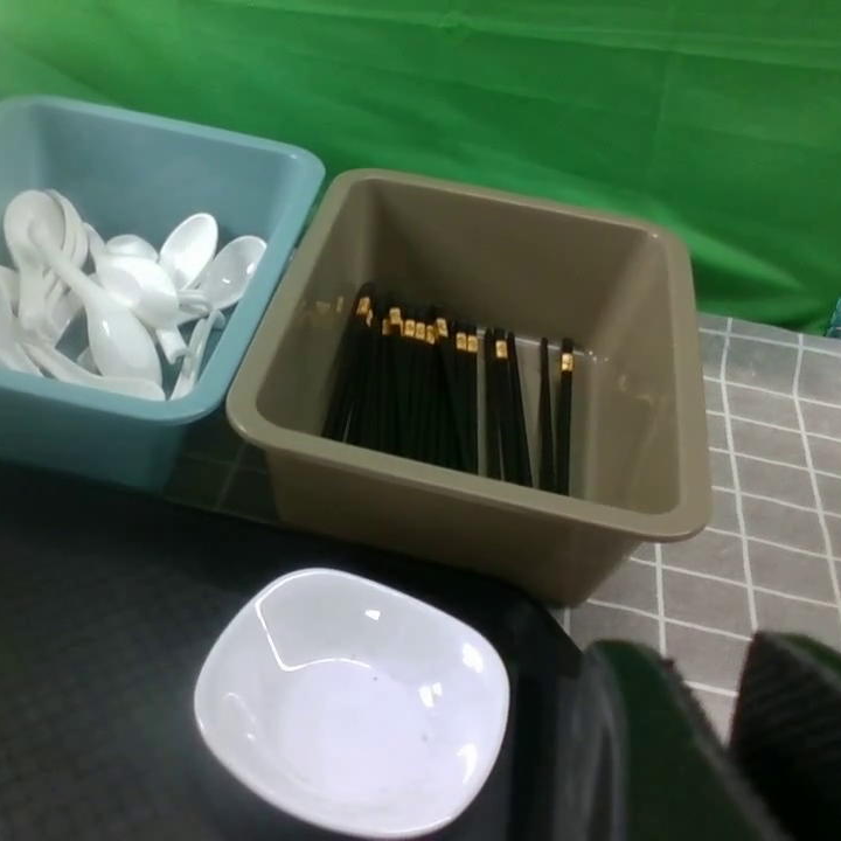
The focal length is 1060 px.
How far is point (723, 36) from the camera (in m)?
0.626
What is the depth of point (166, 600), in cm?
50.9
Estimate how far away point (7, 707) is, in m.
0.460
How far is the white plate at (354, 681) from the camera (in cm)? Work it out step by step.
Real size ≈ 12.9 cm
Edge pixels: (214, 646), (491, 767)
Size in the image = √((491 - 214)² + (767 - 646)²) = 302 px
Distance from the camera = focal length × real size / size in the image = 1060 × 12.9 / 302 = 45.3 cm
